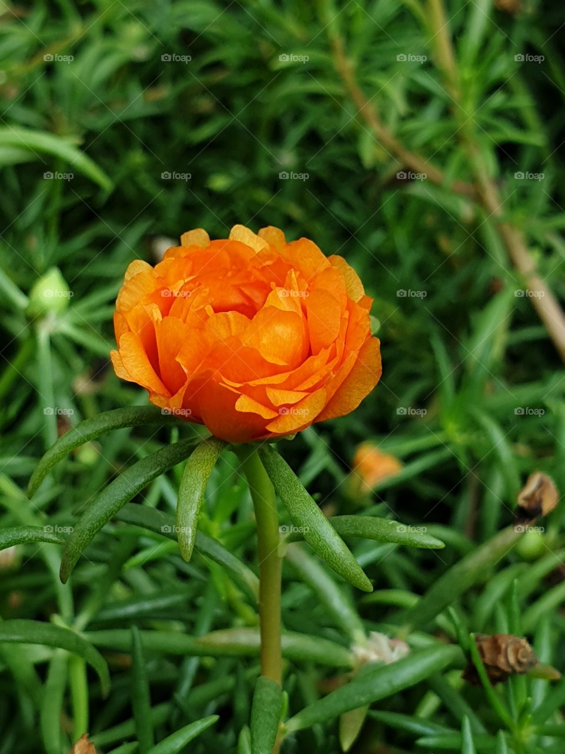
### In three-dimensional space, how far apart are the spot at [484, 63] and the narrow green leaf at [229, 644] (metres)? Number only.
0.134

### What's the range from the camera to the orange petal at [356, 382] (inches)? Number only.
5.3

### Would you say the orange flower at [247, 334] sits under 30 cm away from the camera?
yep

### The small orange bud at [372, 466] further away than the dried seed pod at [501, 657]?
yep

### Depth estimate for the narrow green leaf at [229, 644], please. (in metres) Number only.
0.159

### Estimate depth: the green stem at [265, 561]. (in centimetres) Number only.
14.6

